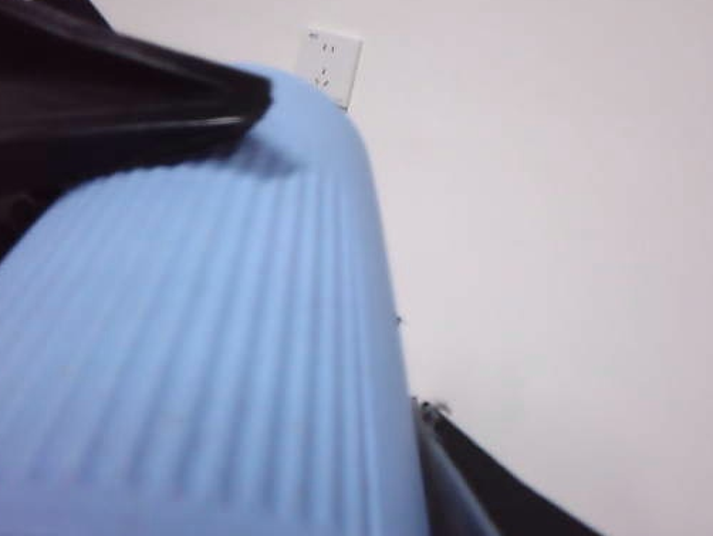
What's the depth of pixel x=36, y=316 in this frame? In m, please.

0.087 m

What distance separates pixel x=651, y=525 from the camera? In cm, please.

71.8 cm

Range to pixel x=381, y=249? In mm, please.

132 mm

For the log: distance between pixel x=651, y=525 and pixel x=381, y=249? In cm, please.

73.8 cm

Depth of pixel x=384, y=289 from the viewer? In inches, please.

4.7 in

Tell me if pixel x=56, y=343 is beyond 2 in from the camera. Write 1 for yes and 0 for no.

1

